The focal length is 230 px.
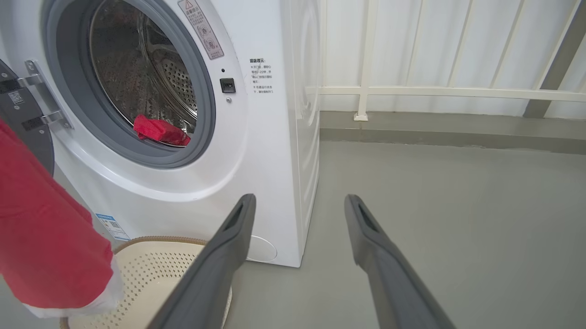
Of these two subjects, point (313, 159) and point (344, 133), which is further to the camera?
point (344, 133)

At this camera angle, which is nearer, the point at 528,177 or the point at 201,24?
the point at 201,24

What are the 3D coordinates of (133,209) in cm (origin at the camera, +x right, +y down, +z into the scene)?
(-41.4, 7.0, 58.1)

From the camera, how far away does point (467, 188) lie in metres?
0.829

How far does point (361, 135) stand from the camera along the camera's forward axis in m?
1.163

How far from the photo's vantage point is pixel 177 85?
2.423ft

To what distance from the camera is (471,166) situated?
0.937 metres

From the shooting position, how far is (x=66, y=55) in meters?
0.401

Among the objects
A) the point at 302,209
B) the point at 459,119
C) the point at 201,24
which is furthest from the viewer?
the point at 459,119

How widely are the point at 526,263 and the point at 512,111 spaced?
3.437 ft

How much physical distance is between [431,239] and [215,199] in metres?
0.616

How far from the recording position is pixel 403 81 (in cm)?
115.0

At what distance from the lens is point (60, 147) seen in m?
0.500

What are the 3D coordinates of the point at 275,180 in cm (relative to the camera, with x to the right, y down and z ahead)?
(-3.2, -0.5, 42.3)

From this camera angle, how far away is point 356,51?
1115 millimetres

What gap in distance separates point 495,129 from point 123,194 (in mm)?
1513

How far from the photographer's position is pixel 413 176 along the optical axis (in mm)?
916

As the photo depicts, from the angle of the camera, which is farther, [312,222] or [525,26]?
[525,26]

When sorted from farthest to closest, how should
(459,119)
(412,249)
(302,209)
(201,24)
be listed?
(459,119)
(412,249)
(302,209)
(201,24)

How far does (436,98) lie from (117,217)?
1.525m

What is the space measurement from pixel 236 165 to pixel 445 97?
1303 millimetres

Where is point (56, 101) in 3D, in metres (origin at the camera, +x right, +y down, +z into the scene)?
(-0.487, -0.169, 0.444)

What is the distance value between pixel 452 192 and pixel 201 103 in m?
0.880
